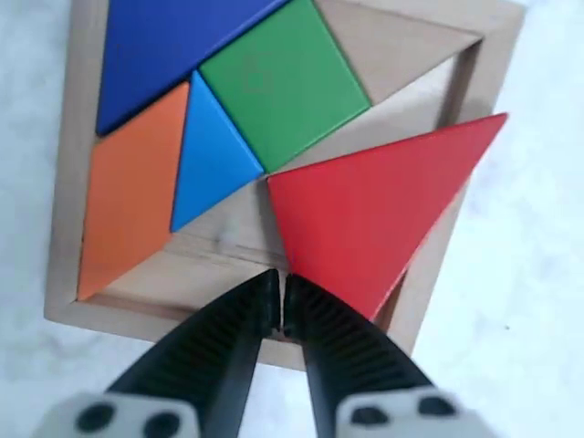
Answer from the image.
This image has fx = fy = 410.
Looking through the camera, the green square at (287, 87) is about 0.12 m away.
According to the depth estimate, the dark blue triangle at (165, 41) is 0.12 m from the camera.
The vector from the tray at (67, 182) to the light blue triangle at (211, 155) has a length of 0.05 m.
